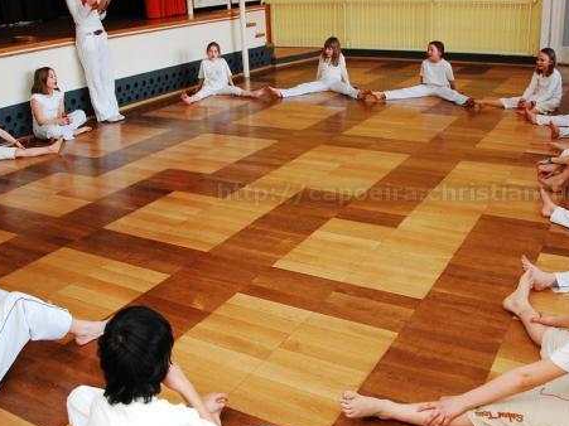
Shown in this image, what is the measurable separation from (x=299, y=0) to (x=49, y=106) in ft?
16.0

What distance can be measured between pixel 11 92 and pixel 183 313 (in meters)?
3.65

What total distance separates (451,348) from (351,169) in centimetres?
219

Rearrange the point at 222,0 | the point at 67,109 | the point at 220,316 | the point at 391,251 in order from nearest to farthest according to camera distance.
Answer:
the point at 220,316
the point at 391,251
the point at 67,109
the point at 222,0

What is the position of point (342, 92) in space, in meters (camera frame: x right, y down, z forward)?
(0.60, -1.25, 6.68)

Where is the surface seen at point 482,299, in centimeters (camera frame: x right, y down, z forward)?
(83, 36, 273)

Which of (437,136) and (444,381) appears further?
(437,136)

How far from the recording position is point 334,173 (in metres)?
4.39

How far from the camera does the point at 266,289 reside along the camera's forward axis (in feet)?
9.54

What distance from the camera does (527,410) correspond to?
1878 millimetres

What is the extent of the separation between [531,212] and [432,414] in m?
1.95

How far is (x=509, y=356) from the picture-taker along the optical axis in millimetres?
2353

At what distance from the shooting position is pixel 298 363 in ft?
7.80

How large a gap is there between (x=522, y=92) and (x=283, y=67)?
127 inches

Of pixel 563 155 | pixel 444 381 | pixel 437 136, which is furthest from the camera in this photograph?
pixel 437 136

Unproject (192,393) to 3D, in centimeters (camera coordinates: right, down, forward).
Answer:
(-26, 50, 182)

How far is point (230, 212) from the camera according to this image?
150 inches

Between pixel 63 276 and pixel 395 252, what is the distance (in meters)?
1.61

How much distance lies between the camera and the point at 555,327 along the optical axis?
2.39m

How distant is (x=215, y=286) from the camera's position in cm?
296

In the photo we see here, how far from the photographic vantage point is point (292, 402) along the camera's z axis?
218 cm

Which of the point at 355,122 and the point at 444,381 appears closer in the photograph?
the point at 444,381

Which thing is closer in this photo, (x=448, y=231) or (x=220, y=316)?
(x=220, y=316)
